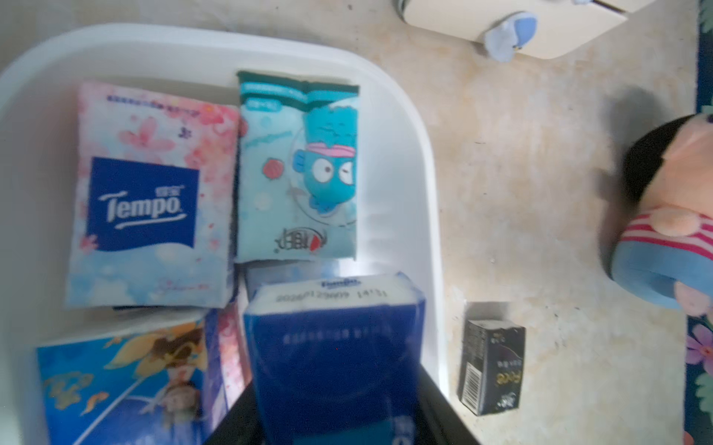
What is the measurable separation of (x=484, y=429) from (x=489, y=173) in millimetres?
213

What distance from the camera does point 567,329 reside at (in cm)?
25.7

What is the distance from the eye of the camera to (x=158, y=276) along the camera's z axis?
8.9 cm

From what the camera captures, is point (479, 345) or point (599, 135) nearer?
point (479, 345)

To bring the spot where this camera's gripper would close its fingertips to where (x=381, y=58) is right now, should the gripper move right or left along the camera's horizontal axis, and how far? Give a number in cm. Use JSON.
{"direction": "right", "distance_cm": 2.7}

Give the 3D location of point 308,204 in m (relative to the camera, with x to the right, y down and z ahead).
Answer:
(-0.016, -0.008, 0.107)

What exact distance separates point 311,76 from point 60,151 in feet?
0.307

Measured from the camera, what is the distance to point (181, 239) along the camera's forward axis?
0.092m

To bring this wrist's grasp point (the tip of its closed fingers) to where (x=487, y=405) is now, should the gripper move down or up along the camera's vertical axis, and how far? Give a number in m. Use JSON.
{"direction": "down", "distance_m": 0.078}

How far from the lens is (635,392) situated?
296 millimetres

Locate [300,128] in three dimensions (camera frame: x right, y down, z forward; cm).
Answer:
(-1.9, -3.8, 10.7)

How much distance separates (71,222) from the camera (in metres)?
0.086

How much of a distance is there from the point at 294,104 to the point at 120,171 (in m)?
0.067

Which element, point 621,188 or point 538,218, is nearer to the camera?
point 538,218

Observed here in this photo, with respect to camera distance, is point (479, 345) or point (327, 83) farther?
point (479, 345)

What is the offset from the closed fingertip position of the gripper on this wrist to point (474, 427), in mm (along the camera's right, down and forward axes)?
(113, 117, 122)

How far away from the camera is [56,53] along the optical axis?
82mm

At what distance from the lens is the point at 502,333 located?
19.4 cm

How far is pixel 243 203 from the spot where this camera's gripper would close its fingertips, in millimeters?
71

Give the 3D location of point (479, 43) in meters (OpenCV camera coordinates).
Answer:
(0.115, -0.145, 0.213)

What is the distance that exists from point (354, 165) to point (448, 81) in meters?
0.151

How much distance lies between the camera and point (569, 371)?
257 millimetres

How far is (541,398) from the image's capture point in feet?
0.798

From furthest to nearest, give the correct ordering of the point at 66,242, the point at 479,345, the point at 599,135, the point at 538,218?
the point at 599,135 → the point at 538,218 → the point at 479,345 → the point at 66,242

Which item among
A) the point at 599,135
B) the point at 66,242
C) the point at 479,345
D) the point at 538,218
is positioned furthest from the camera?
the point at 599,135

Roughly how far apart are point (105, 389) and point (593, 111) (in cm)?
43.3
